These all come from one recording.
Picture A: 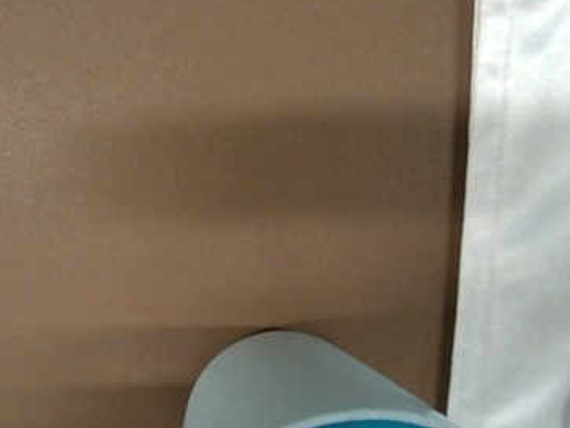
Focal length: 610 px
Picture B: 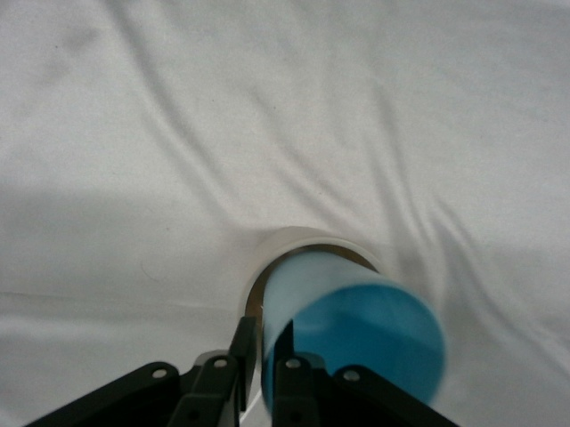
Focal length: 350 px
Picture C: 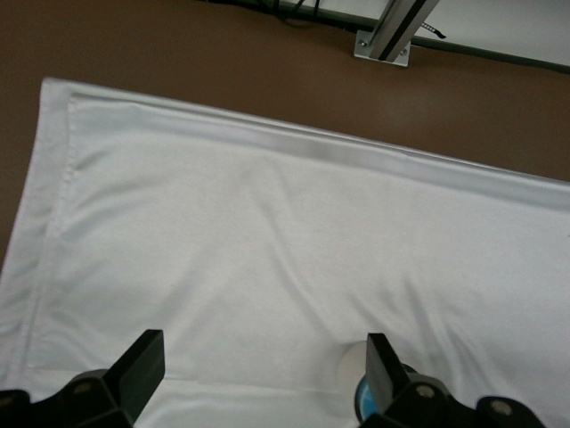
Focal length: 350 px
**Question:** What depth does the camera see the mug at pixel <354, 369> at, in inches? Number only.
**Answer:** 16.1

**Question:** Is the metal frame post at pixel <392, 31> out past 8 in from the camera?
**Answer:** Yes

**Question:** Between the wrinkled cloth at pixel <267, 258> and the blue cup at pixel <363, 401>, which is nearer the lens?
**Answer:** blue cup

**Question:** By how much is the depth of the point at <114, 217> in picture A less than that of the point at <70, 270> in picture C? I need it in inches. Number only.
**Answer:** 10.3

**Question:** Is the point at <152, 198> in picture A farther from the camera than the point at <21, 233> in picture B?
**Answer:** No

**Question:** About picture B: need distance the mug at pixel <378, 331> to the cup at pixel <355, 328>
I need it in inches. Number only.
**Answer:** 0.6

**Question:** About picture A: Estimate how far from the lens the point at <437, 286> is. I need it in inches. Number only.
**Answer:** 7.6

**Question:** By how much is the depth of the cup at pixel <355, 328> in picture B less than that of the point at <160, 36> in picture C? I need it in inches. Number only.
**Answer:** 11.1

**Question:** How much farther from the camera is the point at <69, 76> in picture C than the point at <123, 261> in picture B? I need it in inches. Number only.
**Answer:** 7.8

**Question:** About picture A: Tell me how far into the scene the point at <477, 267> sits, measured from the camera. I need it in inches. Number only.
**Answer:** 7.6

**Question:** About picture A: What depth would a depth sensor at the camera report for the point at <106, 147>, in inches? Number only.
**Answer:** 7.0

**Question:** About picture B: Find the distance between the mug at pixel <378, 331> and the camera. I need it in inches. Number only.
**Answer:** 7.3

